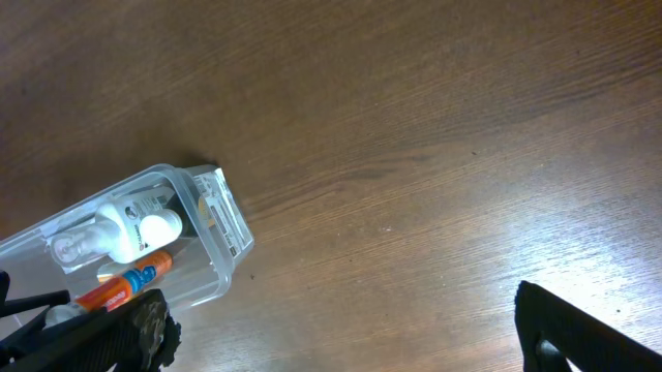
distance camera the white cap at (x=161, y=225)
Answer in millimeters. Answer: Looks like 286 mm.
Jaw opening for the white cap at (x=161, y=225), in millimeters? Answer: Roughly 36 mm.
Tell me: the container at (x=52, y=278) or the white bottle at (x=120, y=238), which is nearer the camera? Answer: The white bottle is closest.
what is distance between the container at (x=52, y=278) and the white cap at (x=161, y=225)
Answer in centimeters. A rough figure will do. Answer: Around 32 cm.
